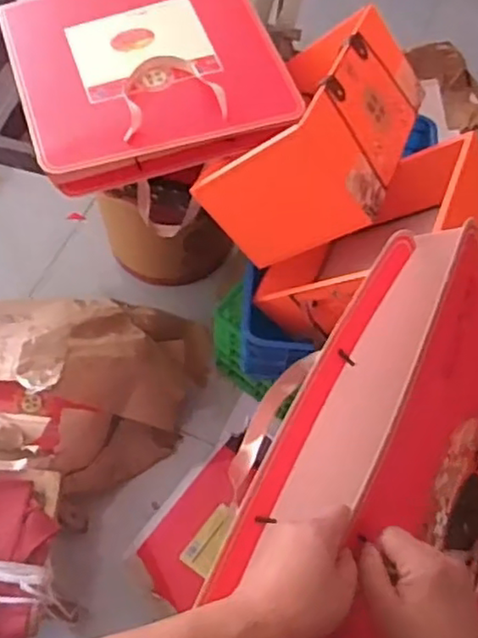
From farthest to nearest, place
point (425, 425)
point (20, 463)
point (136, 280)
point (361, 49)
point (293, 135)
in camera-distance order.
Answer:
point (136, 280) > point (20, 463) > point (361, 49) > point (293, 135) > point (425, 425)

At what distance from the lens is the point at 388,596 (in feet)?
1.364

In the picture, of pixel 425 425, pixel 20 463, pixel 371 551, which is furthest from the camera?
pixel 20 463

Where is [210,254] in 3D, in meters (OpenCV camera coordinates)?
(-0.064, -0.144, 1.484)

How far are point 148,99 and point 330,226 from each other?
38.2 centimetres

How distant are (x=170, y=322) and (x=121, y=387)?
208 millimetres

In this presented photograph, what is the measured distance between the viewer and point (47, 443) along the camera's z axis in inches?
46.50

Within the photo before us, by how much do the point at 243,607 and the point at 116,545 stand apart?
1031 millimetres

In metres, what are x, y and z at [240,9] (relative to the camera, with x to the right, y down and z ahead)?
(0.003, -0.548, 1.197)

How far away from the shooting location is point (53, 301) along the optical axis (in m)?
1.358

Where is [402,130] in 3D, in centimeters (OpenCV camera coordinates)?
(26.3, -30.2, 105.7)

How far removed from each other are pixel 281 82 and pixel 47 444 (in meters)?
0.763

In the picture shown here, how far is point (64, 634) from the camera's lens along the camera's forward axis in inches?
47.36

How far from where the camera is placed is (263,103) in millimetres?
1097

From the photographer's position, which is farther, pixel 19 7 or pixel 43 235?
pixel 43 235

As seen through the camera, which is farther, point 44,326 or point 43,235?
point 43,235

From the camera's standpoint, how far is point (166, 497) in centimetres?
133.0

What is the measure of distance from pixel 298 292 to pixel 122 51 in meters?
0.533

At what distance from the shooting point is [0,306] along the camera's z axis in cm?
137.1

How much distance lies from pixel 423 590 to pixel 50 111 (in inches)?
37.32

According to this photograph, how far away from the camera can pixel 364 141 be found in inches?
38.69

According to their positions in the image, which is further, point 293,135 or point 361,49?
point 361,49

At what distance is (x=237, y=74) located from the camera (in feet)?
3.763
